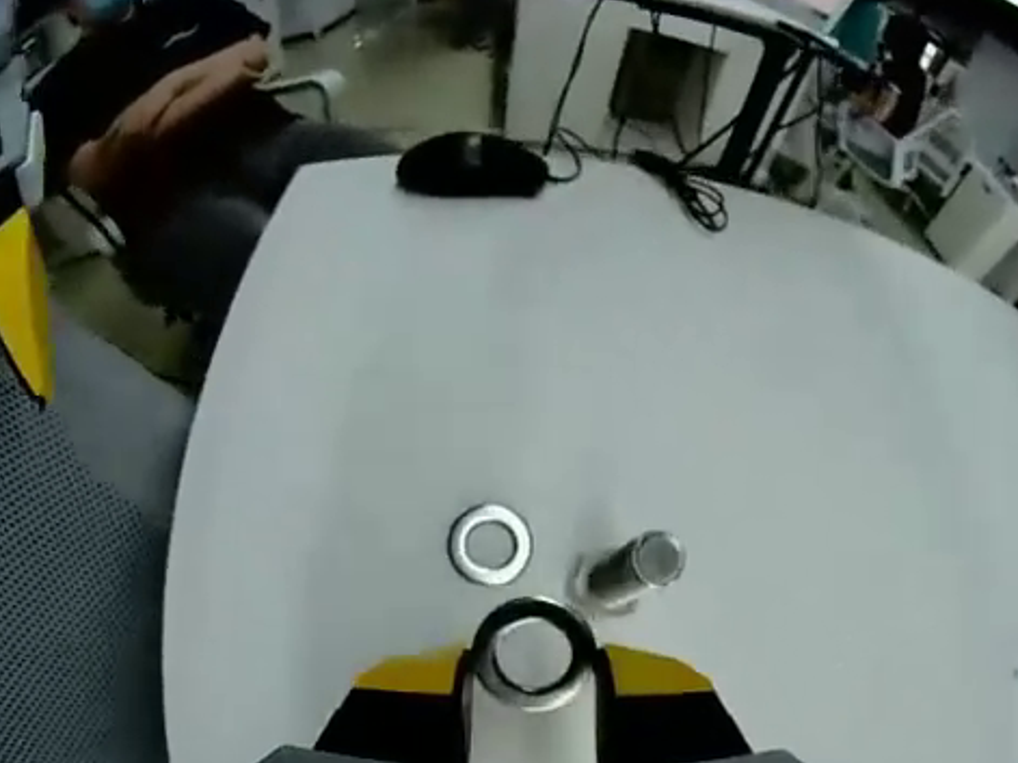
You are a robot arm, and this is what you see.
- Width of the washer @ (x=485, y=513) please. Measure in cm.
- 3.5 cm
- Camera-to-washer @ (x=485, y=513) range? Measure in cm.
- 20.2 cm
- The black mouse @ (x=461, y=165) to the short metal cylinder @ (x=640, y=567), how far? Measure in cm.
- 29.3 cm
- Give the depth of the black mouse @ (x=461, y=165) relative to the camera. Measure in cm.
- 28.4 cm
